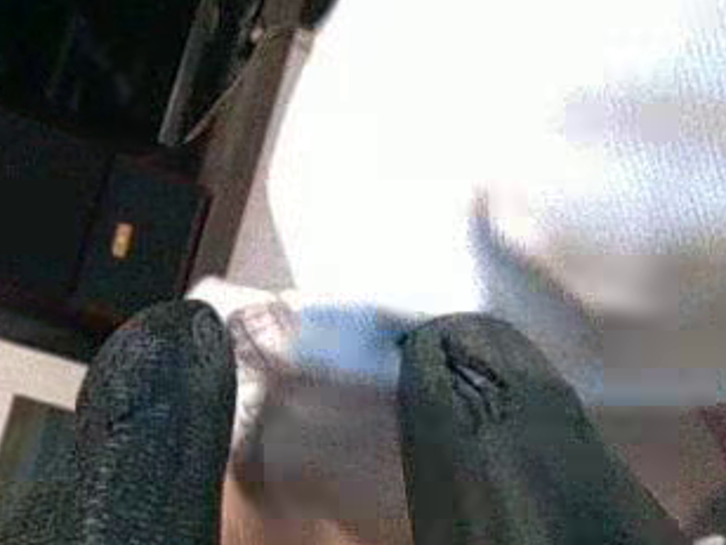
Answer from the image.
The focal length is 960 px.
Comparing the point at (x=350, y=381) with the point at (x=111, y=430), the object at greater depth is the point at (x=350, y=381).
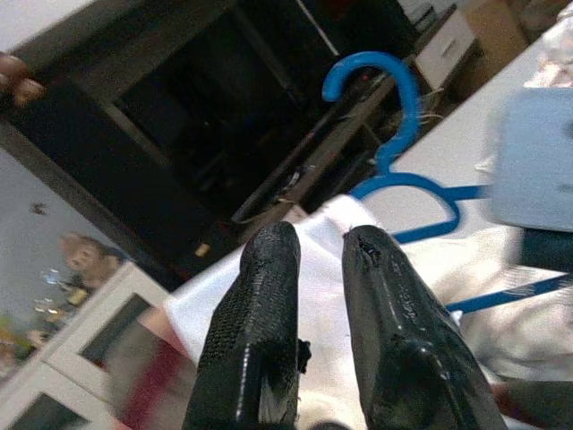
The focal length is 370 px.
Comparing the point at (x=377, y=183) with the point at (x=410, y=288), the object at greater depth is the point at (x=377, y=183).
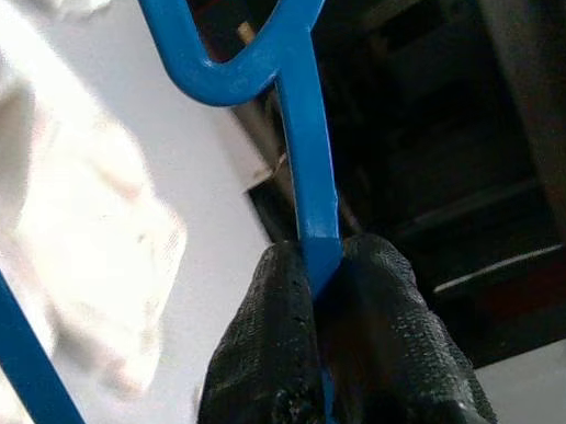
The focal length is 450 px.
Comparing the point at (x=403, y=283) with the point at (x=120, y=291), the object at greater depth is the point at (x=120, y=291).
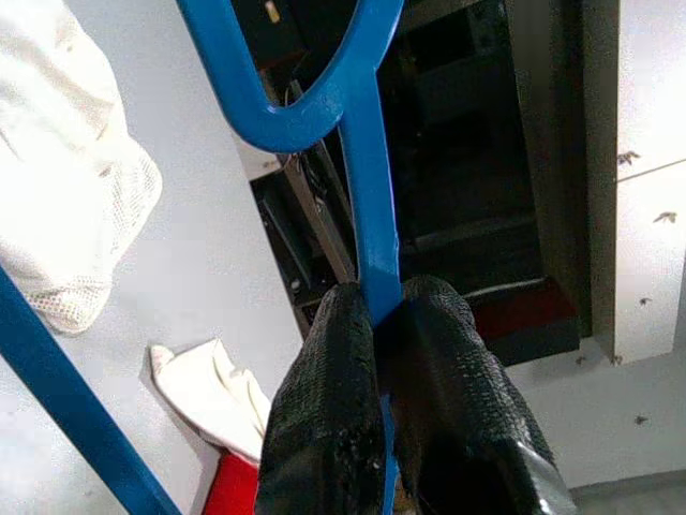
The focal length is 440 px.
Comparing the point at (x=152, y=353) with the point at (x=241, y=266), the object at greater depth is the point at (x=241, y=266).
